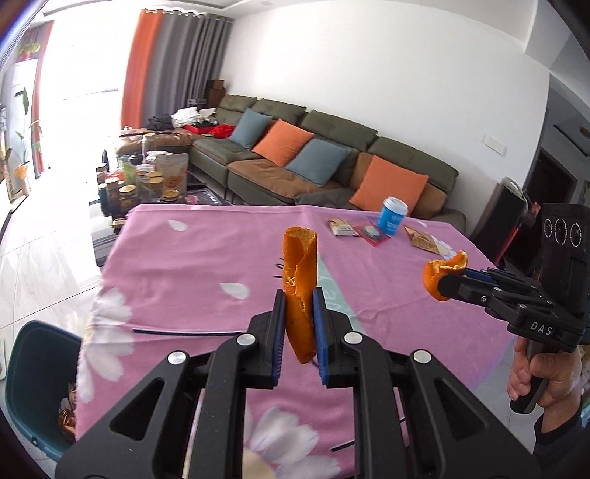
Q1. How far from the camera would you say pixel <318, 109> is (m)? No need to be exact. Format: JSON
A1. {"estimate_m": 2.1}

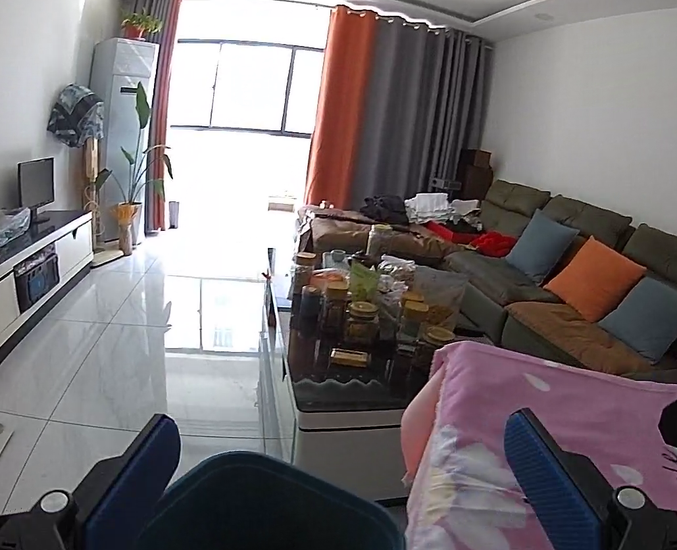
Q2. How far from the camera would you say pixel <189, 358> is (m)? No need to be exact. Format: JSON
A2. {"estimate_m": 1.7}

